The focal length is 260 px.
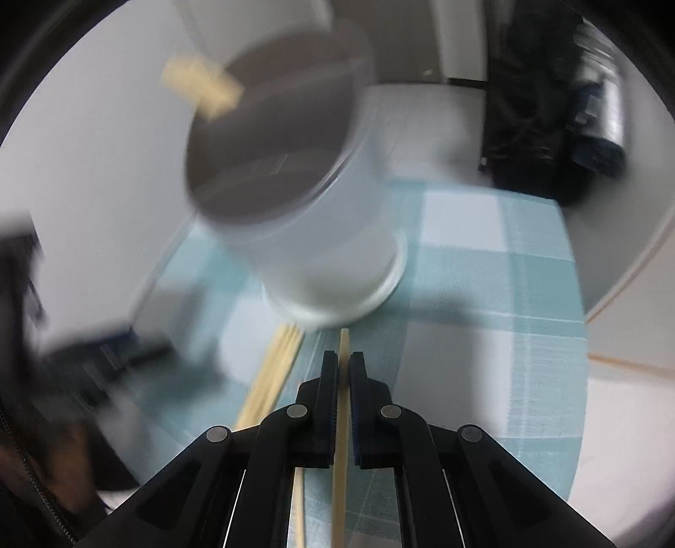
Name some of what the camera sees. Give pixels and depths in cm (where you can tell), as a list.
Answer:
- holder (320, 253)
- single chopstick (338, 484): 10.4 cm

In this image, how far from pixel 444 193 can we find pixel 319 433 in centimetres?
25.6

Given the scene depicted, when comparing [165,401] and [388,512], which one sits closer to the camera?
[388,512]

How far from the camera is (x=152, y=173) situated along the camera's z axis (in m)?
0.740

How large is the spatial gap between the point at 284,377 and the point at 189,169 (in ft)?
0.515

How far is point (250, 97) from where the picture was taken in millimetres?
120

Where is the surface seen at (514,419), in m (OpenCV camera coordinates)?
(0.111, 0.084, 0.129)

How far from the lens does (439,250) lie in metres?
0.212

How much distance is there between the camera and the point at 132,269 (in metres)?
0.771

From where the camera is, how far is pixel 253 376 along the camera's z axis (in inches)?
7.44

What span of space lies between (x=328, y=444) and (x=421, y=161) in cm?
112.9

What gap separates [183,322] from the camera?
23.4 cm

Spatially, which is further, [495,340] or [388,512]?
[495,340]

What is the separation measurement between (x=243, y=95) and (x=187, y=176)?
63mm

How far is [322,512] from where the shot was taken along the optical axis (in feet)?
0.409

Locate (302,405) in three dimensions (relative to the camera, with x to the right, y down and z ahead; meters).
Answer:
(-0.014, 0.039, 0.082)

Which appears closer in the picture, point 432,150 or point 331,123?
point 331,123

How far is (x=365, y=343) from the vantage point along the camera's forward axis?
0.606ft
